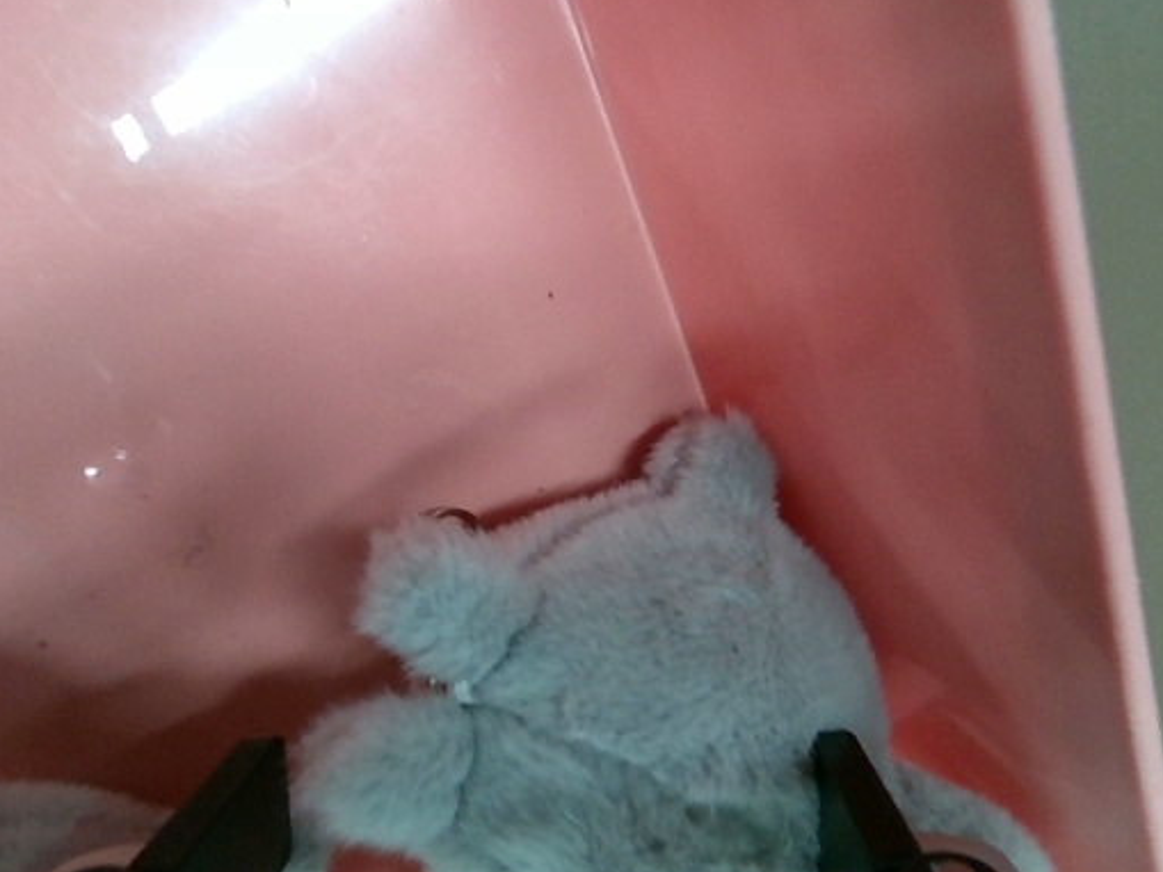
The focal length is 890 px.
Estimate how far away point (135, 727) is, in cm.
16.6
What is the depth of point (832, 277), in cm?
12.6
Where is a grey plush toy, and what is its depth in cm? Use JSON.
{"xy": [624, 724], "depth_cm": 13.9}
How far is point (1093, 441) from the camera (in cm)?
9.8
